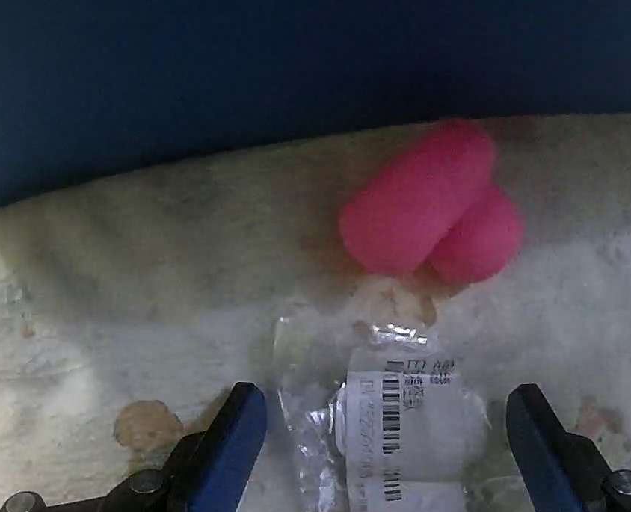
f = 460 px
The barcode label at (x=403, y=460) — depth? about 0.112 metres
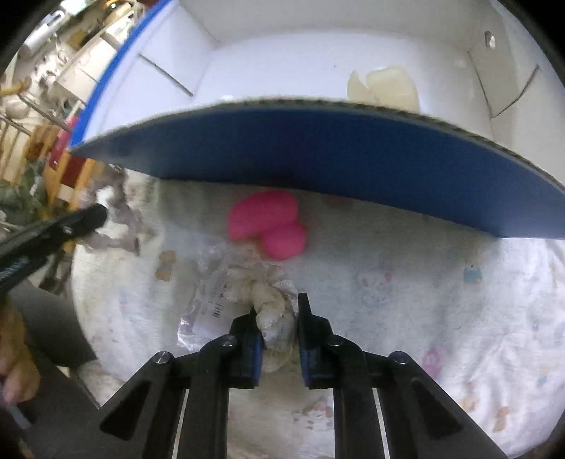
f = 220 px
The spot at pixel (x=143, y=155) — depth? about 0.102 metres
